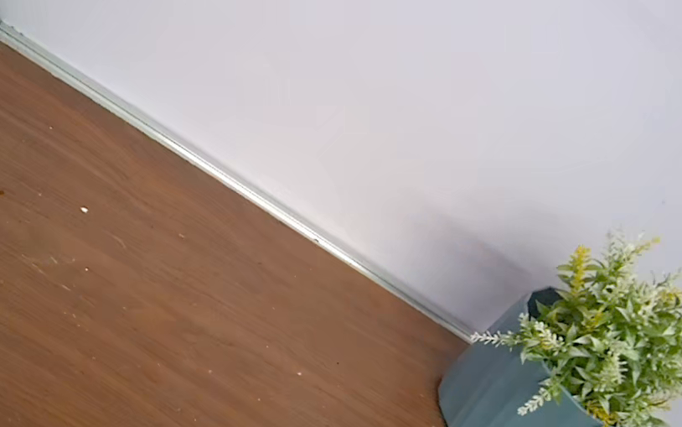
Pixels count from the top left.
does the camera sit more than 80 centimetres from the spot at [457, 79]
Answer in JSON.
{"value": false}
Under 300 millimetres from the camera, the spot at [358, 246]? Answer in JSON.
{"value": false}
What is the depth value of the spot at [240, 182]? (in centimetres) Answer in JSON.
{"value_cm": 63.2}
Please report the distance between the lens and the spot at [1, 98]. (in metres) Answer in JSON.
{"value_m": 0.505}
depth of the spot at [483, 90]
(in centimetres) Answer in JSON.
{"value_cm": 58.0}
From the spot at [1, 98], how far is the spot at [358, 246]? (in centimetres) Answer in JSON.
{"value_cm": 40.1}
